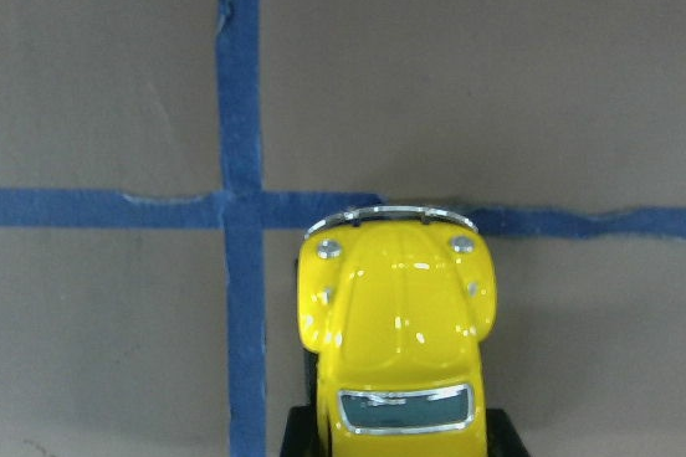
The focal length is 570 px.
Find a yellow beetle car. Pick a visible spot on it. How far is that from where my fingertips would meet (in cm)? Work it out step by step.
Where the fingertips would meet: at (397, 441), depth ≈ 16.0 cm
Yellow beetle car: at (397, 288), depth ≈ 13.0 cm
Ahead = object depth - fingertip depth = 13.0 - 16.0 = -3.0 cm
Right of the fingertips ≈ -0.2 cm
Down from the fingertips ≈ -4.6 cm
Straight-line distance = √(ahead² + right² + down²) = √((-3.0)² + (-0.2)² + (-4.6)²) = 5.5 cm
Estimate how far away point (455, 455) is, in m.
0.12
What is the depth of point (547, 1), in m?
0.15
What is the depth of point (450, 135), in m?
0.15
